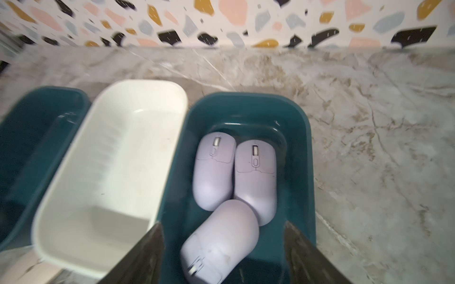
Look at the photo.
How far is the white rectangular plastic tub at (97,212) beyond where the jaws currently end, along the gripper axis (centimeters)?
Roughly 11.5 cm.

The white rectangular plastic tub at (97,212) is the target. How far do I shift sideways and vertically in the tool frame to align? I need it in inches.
The in-plane displacement from the gripper axis to the white rectangular plastic tub at (97,212) amounts to 8.0 in to the left and 4.7 in down.

